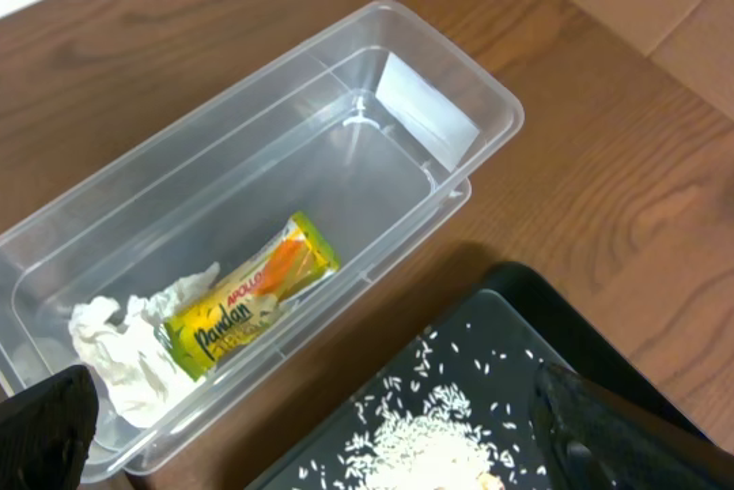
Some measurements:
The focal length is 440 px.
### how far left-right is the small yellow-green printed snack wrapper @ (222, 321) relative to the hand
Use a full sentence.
To line the gripper up with the small yellow-green printed snack wrapper, it needs to move 0.056 m left.

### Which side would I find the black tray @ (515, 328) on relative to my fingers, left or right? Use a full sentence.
With respect to the fingers, the black tray is located on the right.

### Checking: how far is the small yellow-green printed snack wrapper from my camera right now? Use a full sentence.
From the viewpoint of this photo, the small yellow-green printed snack wrapper is 0.296 m away.

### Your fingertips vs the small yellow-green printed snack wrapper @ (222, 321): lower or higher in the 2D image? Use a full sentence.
In the 2D image, the fingertips appear lower than the small yellow-green printed snack wrapper @ (222, 321).

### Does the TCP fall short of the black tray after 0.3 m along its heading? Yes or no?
no

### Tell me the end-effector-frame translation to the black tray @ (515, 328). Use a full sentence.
In the gripper's frame, the offset from the fingertips to the black tray @ (515, 328) is 0.154 m right, 0.120 m down and 0.197 m forward.

